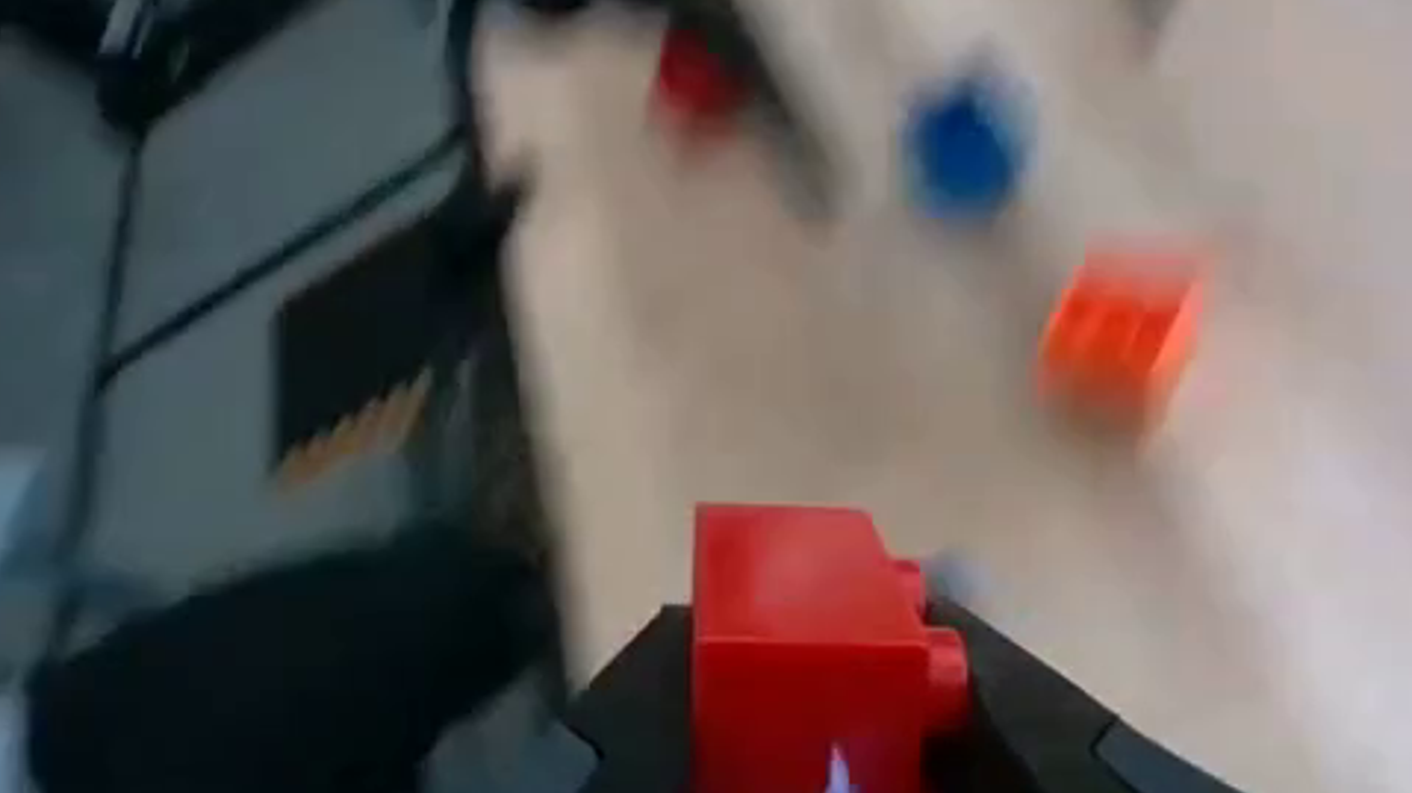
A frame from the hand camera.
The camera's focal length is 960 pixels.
Prompt: To grasp the small blue block at 965,137, what opening width is needed? [inches]
Response: 1.6 inches.

Prompt: Which one's nearer, the small blue block at 965,137 or the red block at 829,676?
Response: The red block.

Prompt: Give the depth of the small orange block at 1124,322 relative to the camera. [inches]
Response: 9.9 inches.

